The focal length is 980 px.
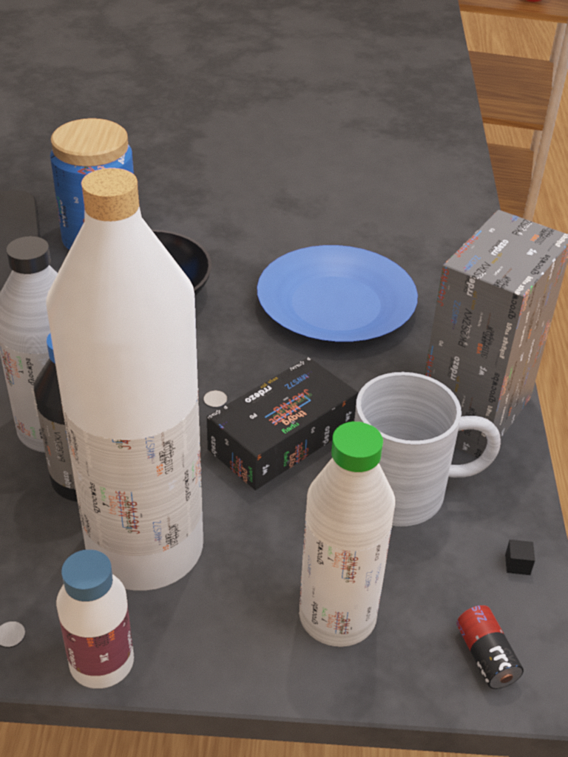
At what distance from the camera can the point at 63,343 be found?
1.880 feet

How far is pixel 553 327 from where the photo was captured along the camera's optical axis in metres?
1.985

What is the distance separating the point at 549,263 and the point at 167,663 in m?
0.401

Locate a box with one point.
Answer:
[495, 320]

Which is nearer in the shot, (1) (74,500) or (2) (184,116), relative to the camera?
(1) (74,500)

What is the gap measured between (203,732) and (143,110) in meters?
0.858

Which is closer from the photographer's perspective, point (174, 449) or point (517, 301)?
point (174, 449)

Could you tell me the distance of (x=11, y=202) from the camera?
1078mm

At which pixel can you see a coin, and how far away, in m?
[11, 634], 0.679 m

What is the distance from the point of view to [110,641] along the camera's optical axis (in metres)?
0.623

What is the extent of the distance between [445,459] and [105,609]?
10.85 inches

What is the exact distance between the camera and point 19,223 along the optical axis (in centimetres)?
104.8

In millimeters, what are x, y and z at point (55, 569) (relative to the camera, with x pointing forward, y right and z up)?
(724, -169, -141)

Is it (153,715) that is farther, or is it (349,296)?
(349,296)

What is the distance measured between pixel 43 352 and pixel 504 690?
41.0 cm

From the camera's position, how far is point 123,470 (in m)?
0.628

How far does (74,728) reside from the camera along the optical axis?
1.307 meters

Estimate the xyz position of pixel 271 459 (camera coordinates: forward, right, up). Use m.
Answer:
(0.779, -0.010, -0.064)

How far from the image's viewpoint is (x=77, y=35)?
144.3 cm
